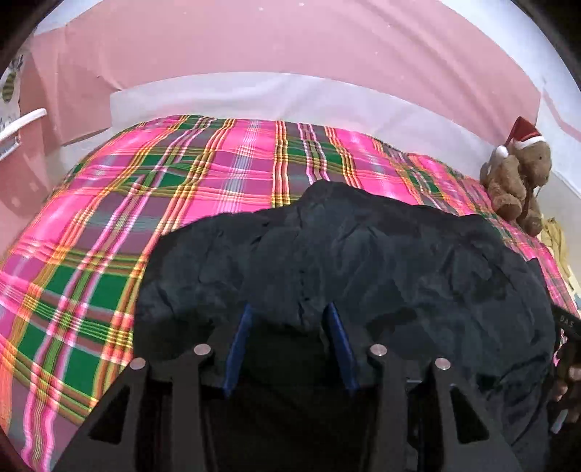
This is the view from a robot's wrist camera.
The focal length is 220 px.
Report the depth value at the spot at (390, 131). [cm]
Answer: It's about 57.0 cm away.
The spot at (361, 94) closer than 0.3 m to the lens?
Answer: no
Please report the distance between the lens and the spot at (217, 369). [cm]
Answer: Roughly 6.7 cm.
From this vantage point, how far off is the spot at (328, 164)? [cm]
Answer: Depth: 39.6 cm.
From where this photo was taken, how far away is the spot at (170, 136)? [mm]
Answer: Depth: 390 mm.
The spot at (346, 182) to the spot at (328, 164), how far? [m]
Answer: Looks like 0.056 m.
